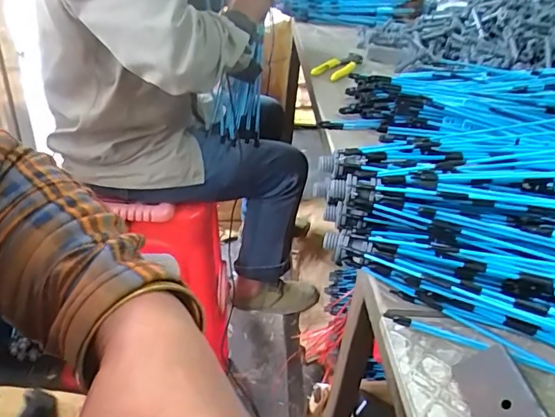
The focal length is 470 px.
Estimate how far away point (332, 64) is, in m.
0.851
